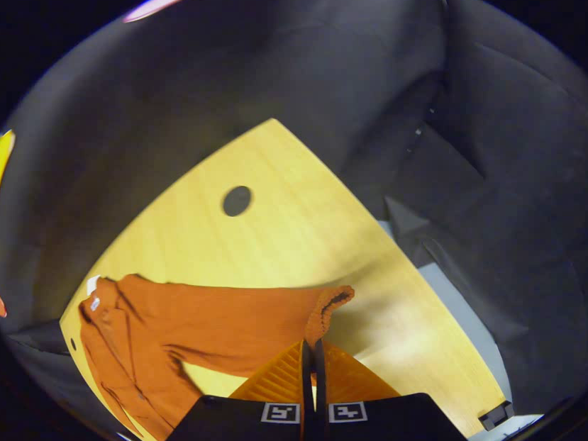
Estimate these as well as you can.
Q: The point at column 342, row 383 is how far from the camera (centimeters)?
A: Maybe 7.7 cm.
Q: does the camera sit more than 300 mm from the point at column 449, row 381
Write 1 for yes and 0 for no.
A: 0
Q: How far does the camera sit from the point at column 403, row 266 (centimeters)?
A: 23.0 cm from the camera.
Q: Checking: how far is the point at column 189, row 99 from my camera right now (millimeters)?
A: 284 mm.
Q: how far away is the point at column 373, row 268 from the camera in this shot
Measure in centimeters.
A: The depth is 24.1 cm.
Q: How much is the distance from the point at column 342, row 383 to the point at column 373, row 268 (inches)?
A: The distance is about 7.0 in.
